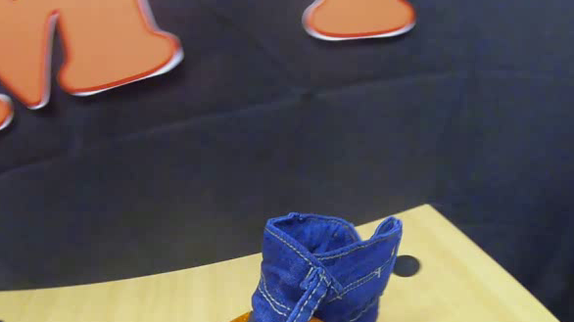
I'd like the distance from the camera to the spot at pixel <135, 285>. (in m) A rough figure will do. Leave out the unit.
0.35
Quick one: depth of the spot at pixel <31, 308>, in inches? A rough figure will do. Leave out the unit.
12
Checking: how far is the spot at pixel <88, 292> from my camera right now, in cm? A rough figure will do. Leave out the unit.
34
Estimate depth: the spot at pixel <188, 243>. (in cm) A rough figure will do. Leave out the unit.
37
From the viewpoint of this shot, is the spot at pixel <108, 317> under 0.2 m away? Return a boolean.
False
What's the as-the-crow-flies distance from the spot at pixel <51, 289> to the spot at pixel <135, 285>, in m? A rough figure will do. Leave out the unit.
0.17
